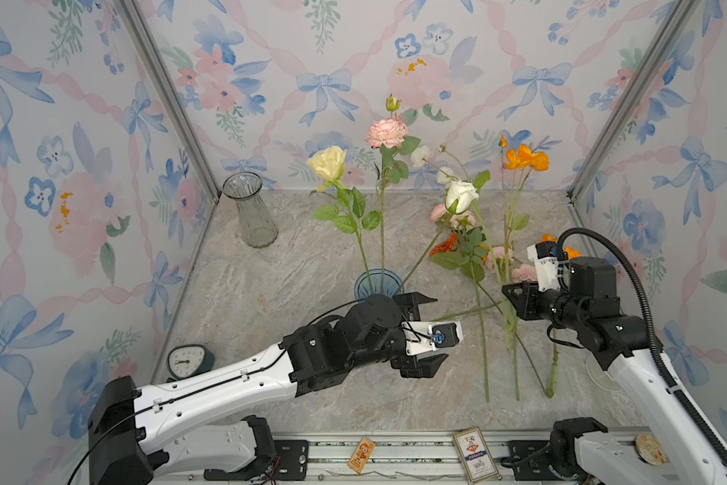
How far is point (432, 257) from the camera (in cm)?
104.8
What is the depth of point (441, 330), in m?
0.548
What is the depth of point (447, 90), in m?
0.999
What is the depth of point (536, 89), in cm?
99.8
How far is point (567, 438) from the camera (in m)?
0.667
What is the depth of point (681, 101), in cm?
84.4
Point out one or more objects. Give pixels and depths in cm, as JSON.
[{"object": "playing card box", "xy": [477, 464], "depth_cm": 73.8}, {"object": "clear glass vase", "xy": [246, 188], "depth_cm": 100.0}, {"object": "small orange tag", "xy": [365, 448], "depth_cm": 76.2}]
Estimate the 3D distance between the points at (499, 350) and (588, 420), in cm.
24.1
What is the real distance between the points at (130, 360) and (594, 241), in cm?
130.7
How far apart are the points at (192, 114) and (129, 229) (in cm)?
38.4
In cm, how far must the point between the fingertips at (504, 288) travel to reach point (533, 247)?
12.0
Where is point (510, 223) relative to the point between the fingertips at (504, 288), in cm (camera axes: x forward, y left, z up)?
4.4, -2.8, 13.8
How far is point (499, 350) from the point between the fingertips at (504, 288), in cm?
20.1
